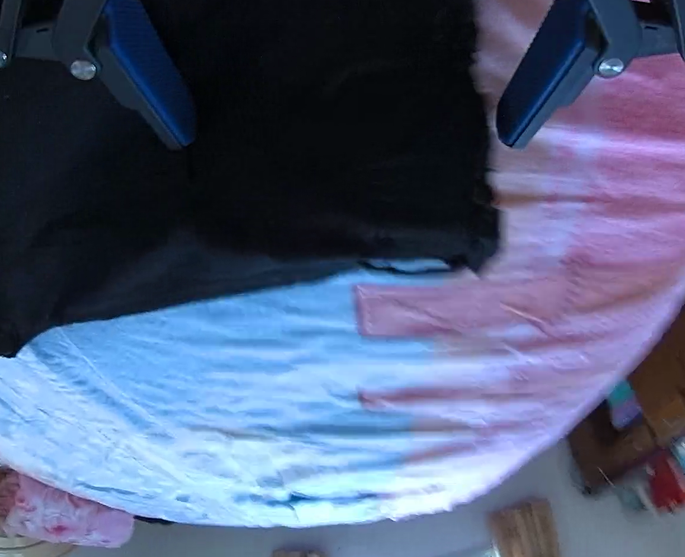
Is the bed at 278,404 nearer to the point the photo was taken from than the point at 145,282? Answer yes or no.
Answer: no
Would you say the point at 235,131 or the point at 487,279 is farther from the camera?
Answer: the point at 487,279
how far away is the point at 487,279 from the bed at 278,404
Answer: about 0.195 m
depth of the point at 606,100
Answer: about 0.115 m
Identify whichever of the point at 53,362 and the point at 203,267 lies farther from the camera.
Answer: the point at 53,362
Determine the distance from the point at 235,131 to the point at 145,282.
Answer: about 0.078 m
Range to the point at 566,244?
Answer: about 0.169 m
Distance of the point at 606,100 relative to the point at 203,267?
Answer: about 0.185 m
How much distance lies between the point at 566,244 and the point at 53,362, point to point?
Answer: about 0.384 m
